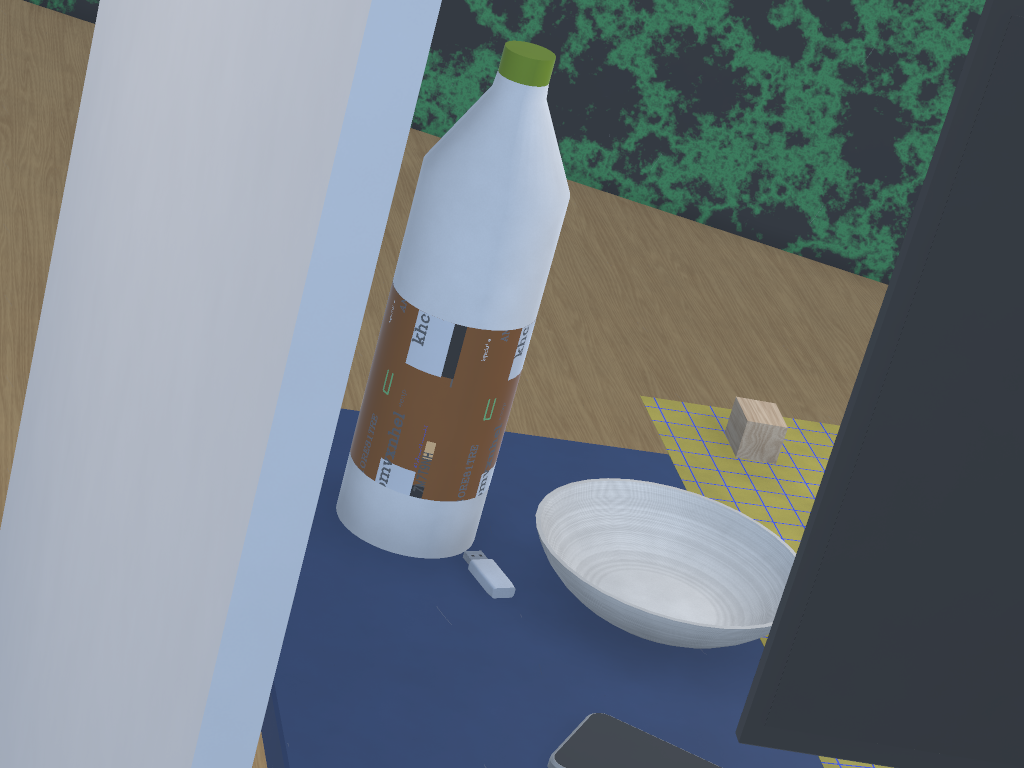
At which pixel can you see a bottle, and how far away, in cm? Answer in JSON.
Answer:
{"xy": [459, 319], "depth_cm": 141.5}

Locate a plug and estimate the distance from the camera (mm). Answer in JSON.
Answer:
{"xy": [489, 575], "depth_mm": 1467}

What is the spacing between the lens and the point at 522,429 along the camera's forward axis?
349.1 centimetres

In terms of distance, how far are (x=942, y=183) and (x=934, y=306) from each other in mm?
54

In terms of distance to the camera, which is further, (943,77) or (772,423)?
(943,77)

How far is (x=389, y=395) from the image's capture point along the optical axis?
1.45m

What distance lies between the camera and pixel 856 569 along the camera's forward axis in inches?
41.75

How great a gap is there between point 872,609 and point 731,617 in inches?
17.12

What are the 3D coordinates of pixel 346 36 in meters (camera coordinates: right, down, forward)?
(-0.049, -0.104, 0.732)

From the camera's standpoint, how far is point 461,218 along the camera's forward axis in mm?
1393

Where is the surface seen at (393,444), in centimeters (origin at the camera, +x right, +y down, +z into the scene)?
(-7.0, 3.6, 145.5)

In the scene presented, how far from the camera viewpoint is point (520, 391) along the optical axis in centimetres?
360.7

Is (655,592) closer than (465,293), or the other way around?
(465,293)

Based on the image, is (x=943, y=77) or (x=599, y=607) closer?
(x=599, y=607)

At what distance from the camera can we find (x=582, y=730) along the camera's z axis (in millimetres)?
1336

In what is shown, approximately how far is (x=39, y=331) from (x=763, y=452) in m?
0.51

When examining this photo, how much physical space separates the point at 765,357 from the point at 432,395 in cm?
257.1

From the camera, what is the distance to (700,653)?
4.798ft

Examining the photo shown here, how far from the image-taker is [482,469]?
1.47 m
